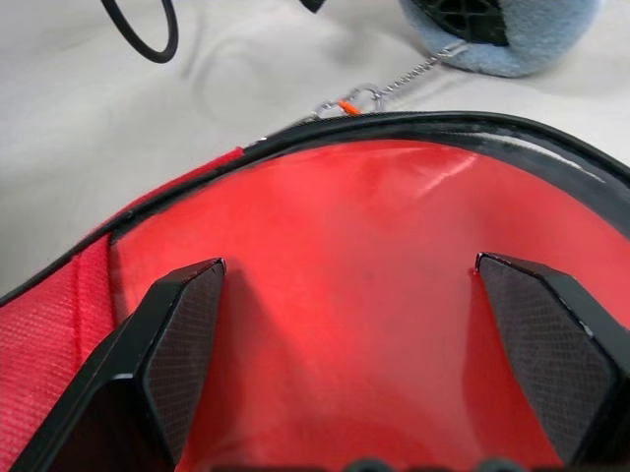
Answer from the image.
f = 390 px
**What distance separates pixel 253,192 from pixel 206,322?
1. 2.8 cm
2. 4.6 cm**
2.

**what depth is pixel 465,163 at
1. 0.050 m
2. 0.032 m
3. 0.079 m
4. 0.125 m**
4.

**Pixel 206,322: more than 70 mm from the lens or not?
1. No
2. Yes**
2.

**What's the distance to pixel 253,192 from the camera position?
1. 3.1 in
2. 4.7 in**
2.

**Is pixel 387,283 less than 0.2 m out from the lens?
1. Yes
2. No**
1.

